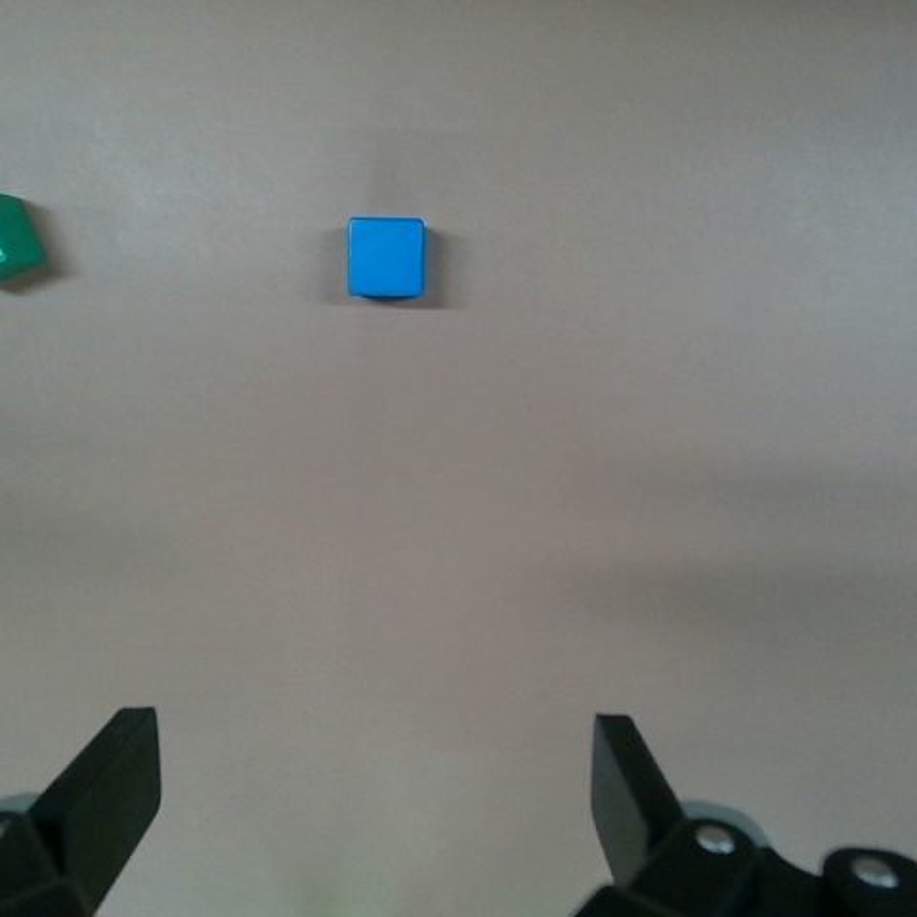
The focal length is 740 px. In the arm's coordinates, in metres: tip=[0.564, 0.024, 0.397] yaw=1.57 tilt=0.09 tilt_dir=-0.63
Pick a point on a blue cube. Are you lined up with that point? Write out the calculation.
Blue cube: pixel (386, 247)
Where the gripper would land: (443, 439)
Error right in the image ≈ -0.034 m
Error up in the image ≈ 0.135 m
Image right, in the arm's axes = (cos(yaw), sin(yaw)) = (cos(1.57), sin(1.57)) = (0.001, 1.000)
Image up, in the arm's axes = (-sin(yaw), cos(yaw)) = (-1.000, 0.001)
Move = error right × image right + error up × image up = -0.034 × (0.001, 1.000) + 0.135 × (-1.000, 0.001) = (-0.135, -0.034) m
Target = tip + move = (0.564, 0.024) + (-0.135, -0.034) = (0.429, -0.010) m
Length of the move = √((-0.135)² + (-0.034)²) = 0.139 m
Lined up (within 0.02 m)? 0.139 ≥ 0.02, so no
